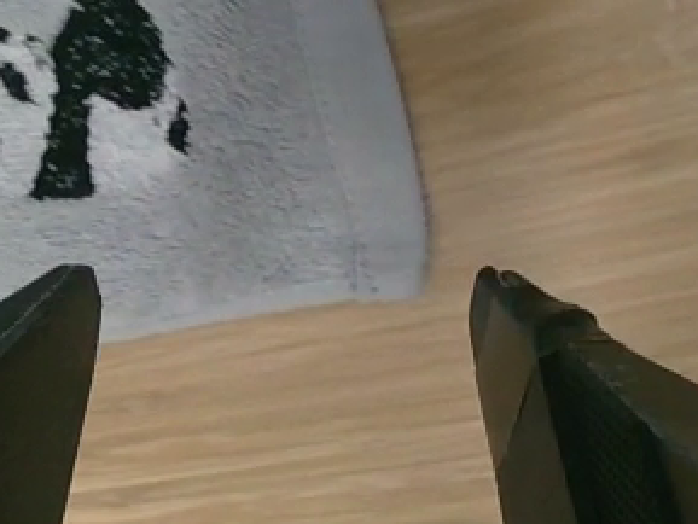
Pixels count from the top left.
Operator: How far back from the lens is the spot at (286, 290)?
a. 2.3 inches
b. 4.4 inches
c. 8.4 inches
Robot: c.
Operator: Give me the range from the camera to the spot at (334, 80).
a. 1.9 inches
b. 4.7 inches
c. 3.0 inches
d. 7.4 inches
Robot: d.
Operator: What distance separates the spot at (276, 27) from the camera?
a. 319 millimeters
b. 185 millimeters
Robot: b.
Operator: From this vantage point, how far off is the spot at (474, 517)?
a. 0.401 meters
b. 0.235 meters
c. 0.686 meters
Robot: b.
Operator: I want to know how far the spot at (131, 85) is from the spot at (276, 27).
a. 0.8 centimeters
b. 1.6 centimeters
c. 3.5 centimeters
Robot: c.
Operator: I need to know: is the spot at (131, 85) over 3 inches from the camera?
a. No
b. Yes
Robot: b.
